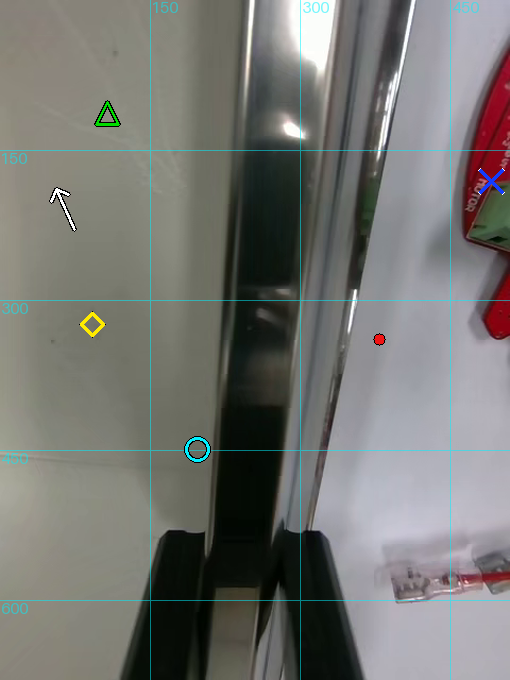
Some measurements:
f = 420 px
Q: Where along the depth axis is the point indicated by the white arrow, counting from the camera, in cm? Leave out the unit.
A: 8.2
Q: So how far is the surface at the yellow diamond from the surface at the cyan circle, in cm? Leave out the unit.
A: 3.9
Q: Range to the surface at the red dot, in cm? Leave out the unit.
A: 9.1
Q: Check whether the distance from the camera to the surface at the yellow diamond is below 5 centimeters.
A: no
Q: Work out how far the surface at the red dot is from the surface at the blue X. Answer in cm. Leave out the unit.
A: 3.6
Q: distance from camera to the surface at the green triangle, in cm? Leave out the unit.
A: 7.7
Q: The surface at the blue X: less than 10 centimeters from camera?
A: yes
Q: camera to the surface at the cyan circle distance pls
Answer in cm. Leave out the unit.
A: 10.2
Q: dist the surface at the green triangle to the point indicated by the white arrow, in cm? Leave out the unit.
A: 1.8
